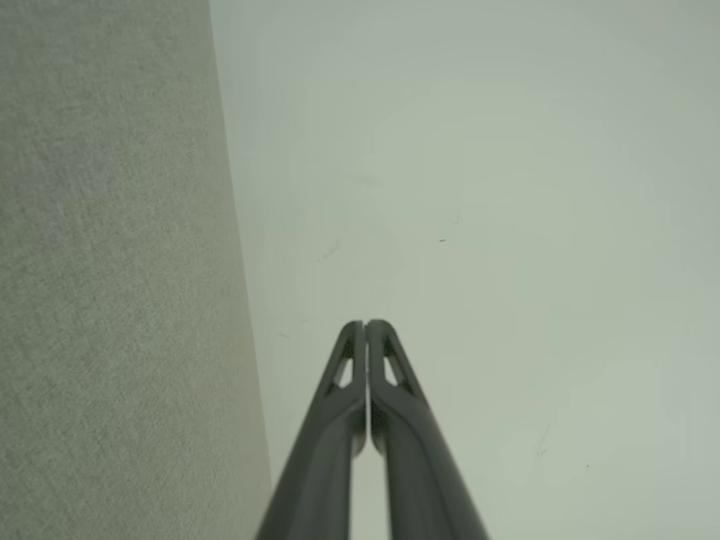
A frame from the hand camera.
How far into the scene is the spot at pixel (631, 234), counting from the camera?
Roughly 53.9cm.
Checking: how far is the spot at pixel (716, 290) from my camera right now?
Roughly 56.1cm.
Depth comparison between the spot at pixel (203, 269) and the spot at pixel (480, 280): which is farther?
The spot at pixel (480, 280).
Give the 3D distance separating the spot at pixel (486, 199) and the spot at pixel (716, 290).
Roughly 34.8cm.
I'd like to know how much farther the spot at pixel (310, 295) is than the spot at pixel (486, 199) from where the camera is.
Roughly 8.8cm.
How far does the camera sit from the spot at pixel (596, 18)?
Roughly 44.3cm.
